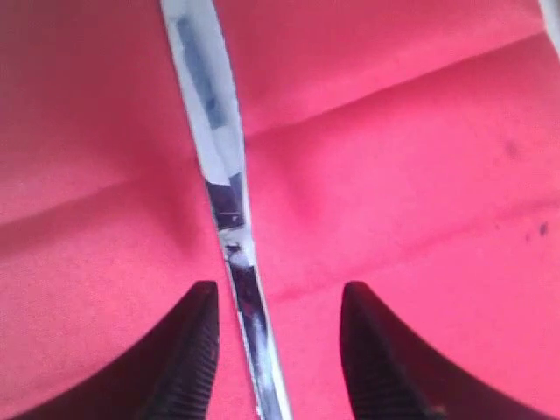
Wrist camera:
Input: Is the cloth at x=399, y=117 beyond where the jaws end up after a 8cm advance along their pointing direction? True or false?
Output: false
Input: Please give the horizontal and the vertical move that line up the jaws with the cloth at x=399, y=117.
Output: right: 4.0cm and up: 4.6cm
